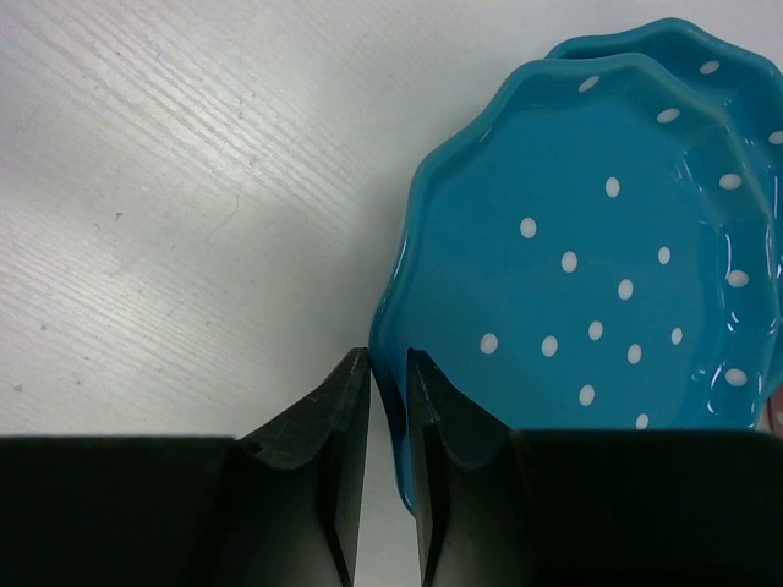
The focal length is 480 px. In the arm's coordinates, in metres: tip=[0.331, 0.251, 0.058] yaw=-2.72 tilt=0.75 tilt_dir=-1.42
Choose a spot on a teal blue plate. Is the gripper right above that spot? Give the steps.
Teal blue plate: at (582, 278)
Where the gripper would land: (387, 359)
Offset right in the image ≈ 0.082 m
Offset up in the image ≈ 0.020 m
Image right, in the arm's axes = (cos(yaw), sin(yaw)) = (cos(-2.72), sin(-2.72)) = (-0.912, -0.409)
Image up, in the arm's axes = (-sin(yaw), cos(yaw)) = (0.409, -0.912)
Move = offset right · image right + offset up · image up = 0.082 · (-0.912, -0.409) + 0.020 · (0.409, -0.912) = (-0.067, -0.052) m
Target = tip + move = (0.331, 0.251) + (-0.067, -0.052) = (0.264, 0.199) m
Length of the move = √((-0.067)² + (-0.052)²) = 0.085 m
Lined up (within 0.02 m)? 0.085 ≥ 0.02, so no
